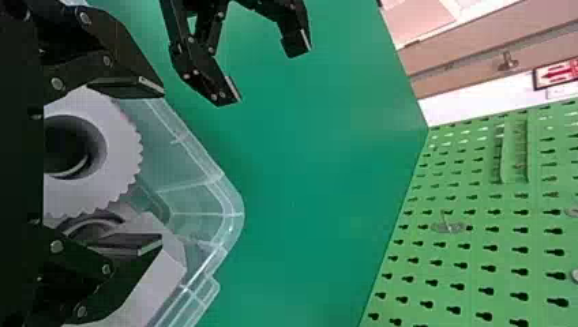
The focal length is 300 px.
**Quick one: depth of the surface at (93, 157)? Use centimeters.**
26.6 centimeters.

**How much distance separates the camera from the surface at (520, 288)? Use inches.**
20.5 inches.

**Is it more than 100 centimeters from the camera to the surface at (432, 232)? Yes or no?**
No.

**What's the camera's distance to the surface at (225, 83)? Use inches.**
8.7 inches.

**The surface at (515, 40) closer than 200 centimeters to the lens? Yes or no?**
Yes.

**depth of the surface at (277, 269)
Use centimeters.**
49.4 centimeters.

